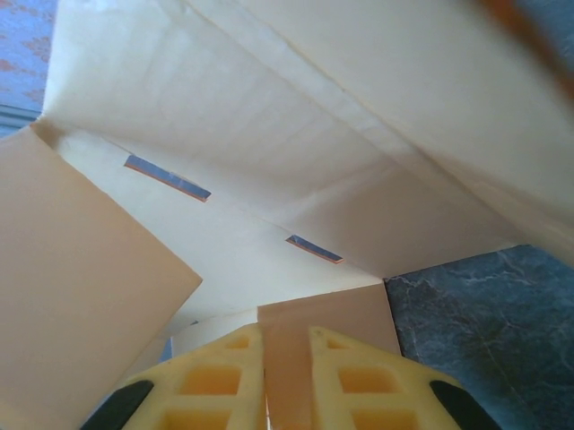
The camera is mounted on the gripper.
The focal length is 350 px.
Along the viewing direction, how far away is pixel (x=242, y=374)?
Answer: Approximately 6.7 centimeters.
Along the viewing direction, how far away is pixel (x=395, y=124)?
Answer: Approximately 7.8 centimeters.
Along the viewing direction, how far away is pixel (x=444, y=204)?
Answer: Approximately 8.5 centimeters.
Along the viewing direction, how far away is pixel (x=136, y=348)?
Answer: Approximately 7.6 centimeters.
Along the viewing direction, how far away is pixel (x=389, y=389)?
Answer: Approximately 7.0 centimeters.
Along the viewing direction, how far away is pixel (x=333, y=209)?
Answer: Approximately 9.7 centimeters.
